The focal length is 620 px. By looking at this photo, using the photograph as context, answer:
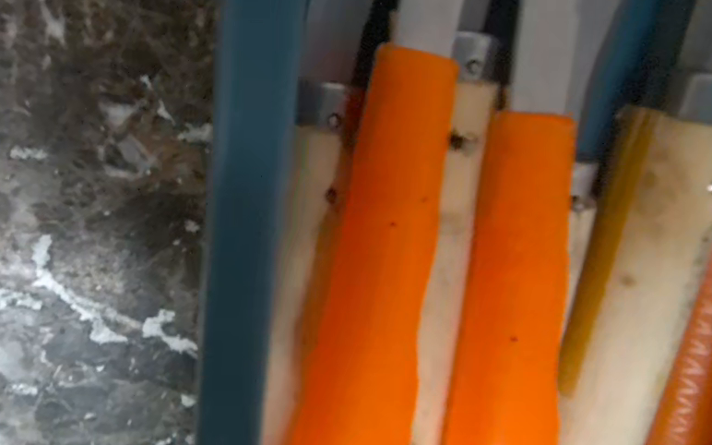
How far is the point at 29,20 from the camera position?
0.110 metres

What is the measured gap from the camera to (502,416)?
13.5 centimetres

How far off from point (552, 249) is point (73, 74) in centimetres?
9.8

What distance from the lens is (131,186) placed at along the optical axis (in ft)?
0.429

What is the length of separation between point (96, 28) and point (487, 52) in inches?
2.97

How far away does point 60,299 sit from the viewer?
13.3cm

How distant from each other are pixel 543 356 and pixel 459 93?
0.162 feet

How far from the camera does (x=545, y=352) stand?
5.39 inches

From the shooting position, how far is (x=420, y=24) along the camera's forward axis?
0.388 feet

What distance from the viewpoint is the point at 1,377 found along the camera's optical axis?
0.134 metres

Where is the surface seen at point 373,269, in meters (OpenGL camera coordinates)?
(0.002, -0.007, -0.116)

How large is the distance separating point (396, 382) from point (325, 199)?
3.3cm

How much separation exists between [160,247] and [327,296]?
0.043 m

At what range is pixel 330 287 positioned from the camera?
0.398 feet

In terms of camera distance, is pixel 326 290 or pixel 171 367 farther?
pixel 171 367

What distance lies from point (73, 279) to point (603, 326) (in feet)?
0.383

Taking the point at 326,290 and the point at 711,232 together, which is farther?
the point at 711,232

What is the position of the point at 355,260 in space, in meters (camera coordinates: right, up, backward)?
(-0.001, -0.006, -0.117)

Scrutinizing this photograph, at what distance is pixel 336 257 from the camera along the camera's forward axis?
12.1cm

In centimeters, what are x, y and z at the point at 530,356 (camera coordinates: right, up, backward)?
(3.0, -2.3, -13.5)
